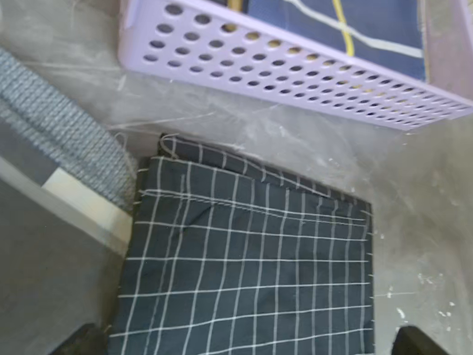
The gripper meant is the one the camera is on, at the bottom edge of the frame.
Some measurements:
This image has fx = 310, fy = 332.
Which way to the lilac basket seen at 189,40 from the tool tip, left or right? Left
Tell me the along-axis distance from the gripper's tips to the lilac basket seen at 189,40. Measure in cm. 12.0 cm
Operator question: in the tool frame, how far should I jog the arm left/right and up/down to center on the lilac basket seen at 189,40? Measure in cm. Left by 3.1 cm, up by 7.2 cm
